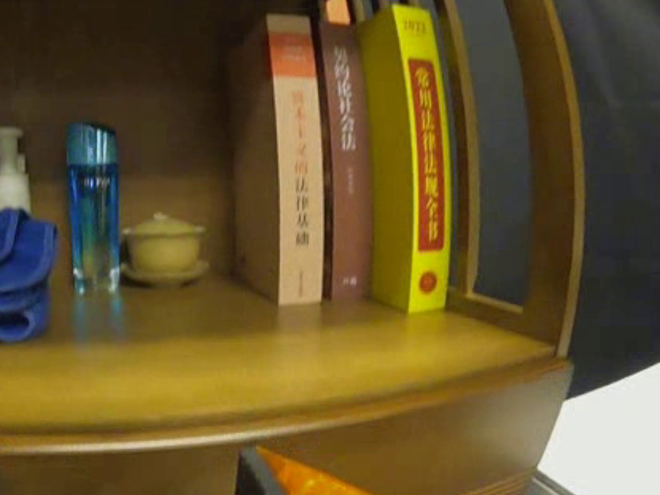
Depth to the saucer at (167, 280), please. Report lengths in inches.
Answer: Roughly 19.1 in from the viewpoint.
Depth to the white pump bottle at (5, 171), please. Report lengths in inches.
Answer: Roughly 17.2 in from the viewpoint.
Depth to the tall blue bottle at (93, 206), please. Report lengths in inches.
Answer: Roughly 18.2 in from the viewpoint.
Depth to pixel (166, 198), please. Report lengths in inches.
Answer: Roughly 21.6 in from the viewpoint.
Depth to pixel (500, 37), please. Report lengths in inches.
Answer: Roughly 36.8 in from the viewpoint.
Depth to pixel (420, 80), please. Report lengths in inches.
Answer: Roughly 16.0 in from the viewpoint.
